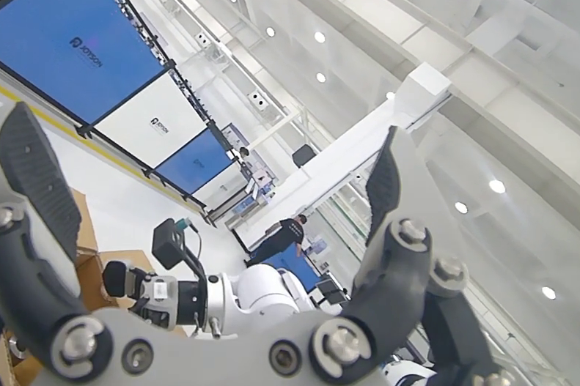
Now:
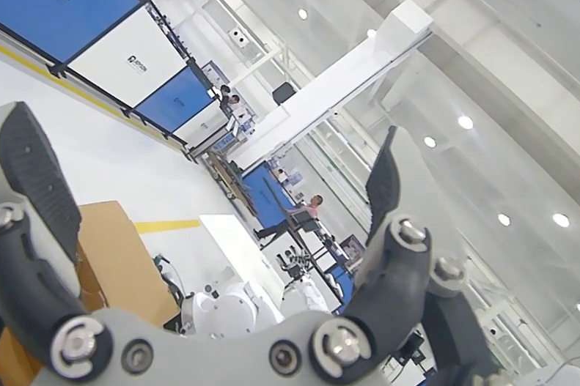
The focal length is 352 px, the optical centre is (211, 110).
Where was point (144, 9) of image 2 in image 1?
[168, 75]
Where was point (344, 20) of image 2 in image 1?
[363, 83]
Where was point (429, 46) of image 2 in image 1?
[450, 108]
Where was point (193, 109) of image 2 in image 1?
[213, 171]
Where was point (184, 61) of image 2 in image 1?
[204, 123]
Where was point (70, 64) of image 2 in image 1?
[96, 125]
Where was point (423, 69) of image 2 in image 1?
[446, 132]
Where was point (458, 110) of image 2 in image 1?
[488, 174]
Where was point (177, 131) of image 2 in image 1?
[196, 193]
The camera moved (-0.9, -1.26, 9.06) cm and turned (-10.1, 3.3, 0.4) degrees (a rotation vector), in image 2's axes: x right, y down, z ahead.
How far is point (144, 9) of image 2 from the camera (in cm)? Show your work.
Same point in image 1: (168, 75)
Lens distortion: small
With the camera's turn undone = (168, 75) rotated by (10.1, -3.3, -0.4) degrees = (145, 10)
Shift in x = 145 - 144 = 1 px, too small to triangulate
Estimated depth: about 334.7 cm
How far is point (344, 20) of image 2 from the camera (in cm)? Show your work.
Same point in image 1: (363, 83)
Lens distortion: small
With the camera's turn undone = (363, 83) rotated by (10.1, -3.3, -0.4) degrees = (343, 19)
Shift in x = 343 - 344 = -1 px, too small to triangulate
Estimated depth: about 935.2 cm
